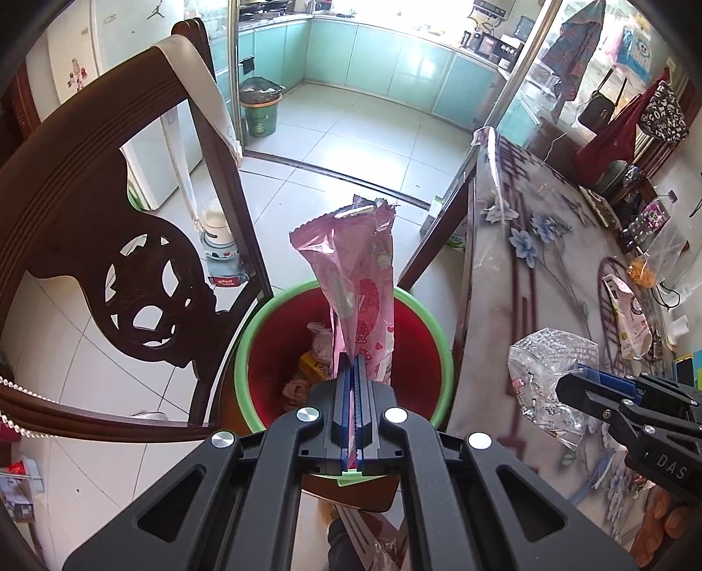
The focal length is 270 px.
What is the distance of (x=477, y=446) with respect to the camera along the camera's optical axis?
63mm

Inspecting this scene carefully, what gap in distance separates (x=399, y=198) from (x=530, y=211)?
108.3 cm

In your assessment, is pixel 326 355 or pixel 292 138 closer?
pixel 326 355

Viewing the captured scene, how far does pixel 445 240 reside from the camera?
0.800 metres

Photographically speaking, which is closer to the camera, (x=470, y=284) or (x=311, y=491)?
(x=470, y=284)

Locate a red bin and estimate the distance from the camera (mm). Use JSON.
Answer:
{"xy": [421, 334], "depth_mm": 331}

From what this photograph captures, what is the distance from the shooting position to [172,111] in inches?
8.46

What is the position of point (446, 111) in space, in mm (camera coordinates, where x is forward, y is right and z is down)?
(1905, 856, -1660)

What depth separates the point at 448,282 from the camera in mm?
1171

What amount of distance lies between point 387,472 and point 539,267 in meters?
0.358

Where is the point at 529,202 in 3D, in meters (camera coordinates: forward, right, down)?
(0.377, 0.310, -0.163)

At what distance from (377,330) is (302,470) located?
87mm

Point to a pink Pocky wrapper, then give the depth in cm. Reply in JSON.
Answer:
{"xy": [356, 272], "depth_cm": 11.7}

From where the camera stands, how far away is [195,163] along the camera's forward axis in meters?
1.259

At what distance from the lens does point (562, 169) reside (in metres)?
0.814

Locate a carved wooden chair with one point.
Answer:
(110,246)

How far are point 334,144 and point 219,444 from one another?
5.835ft

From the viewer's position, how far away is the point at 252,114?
131.0 centimetres

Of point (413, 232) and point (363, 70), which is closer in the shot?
point (413, 232)

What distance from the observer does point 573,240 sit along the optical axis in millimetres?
367
